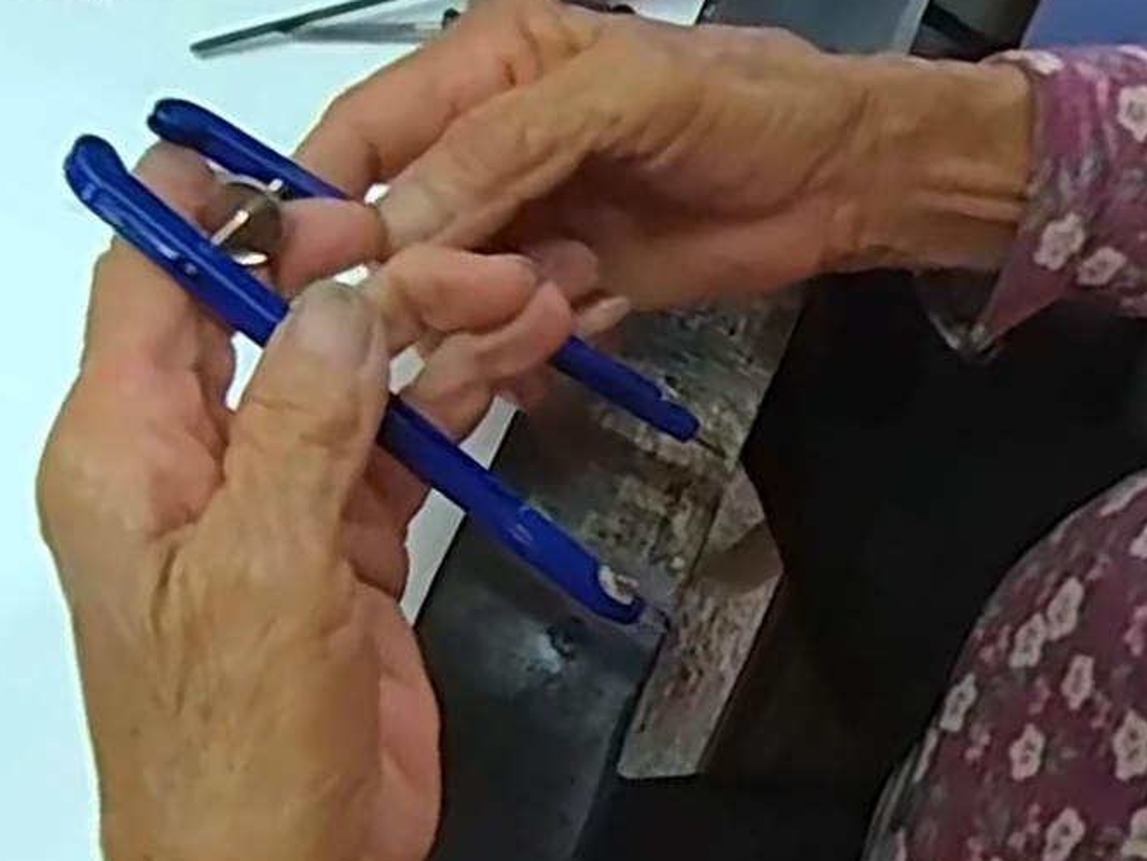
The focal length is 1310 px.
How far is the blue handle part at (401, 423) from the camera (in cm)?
21.8
